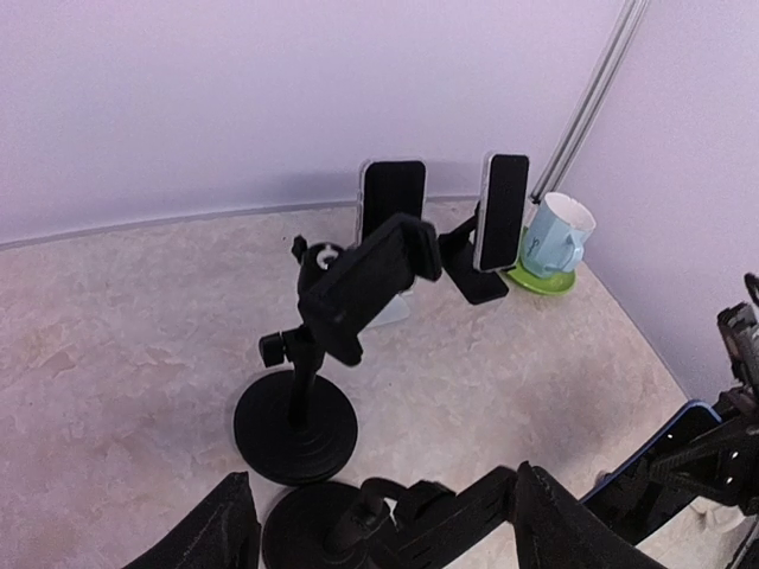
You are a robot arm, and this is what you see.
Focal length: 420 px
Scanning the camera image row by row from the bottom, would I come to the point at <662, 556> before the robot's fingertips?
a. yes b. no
a
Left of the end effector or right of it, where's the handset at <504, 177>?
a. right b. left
a
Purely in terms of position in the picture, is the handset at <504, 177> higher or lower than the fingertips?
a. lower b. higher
b
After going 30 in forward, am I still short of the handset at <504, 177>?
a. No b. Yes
a
